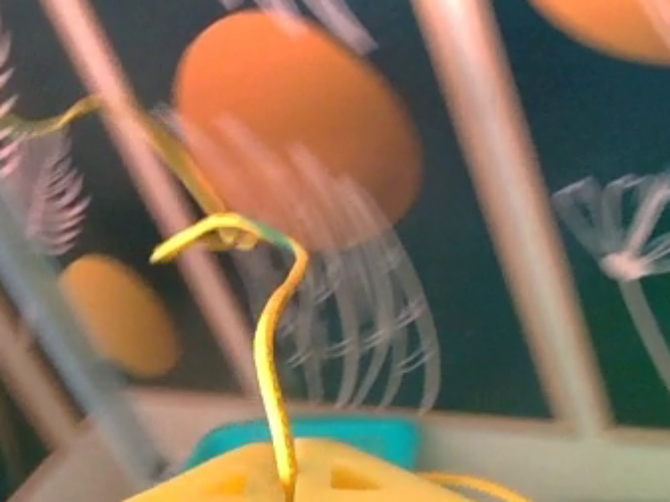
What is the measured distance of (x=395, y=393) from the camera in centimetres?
79.5

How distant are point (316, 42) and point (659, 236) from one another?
28.4 cm

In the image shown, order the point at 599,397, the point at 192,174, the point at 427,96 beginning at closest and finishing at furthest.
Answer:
1. the point at 427,96
2. the point at 599,397
3. the point at 192,174

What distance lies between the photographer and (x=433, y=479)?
2.741 ft

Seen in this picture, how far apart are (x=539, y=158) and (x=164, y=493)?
1.728 ft

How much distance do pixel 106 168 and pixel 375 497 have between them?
75.7cm

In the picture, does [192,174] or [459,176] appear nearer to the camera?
[459,176]

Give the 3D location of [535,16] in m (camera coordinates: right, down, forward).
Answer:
(0.130, -0.153, 0.513)

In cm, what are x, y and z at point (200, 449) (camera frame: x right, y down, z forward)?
(-15.0, 21.9, 88.0)

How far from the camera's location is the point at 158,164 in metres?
0.75

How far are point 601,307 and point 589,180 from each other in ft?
0.37

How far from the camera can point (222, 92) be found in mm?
664

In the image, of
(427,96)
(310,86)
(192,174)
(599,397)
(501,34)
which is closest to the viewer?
(501,34)

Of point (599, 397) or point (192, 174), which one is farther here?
point (192, 174)

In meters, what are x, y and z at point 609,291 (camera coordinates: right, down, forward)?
(0.206, 0.030, 0.616)

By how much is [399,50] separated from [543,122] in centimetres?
11.3

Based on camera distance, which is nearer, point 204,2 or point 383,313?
point 204,2

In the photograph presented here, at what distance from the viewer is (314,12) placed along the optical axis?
579mm

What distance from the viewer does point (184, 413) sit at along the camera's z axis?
3.271 ft

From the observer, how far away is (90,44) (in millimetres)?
698

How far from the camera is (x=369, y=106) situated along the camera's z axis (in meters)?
0.61

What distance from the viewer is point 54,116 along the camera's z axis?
77.7 cm

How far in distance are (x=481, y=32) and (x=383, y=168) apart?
14.4 cm
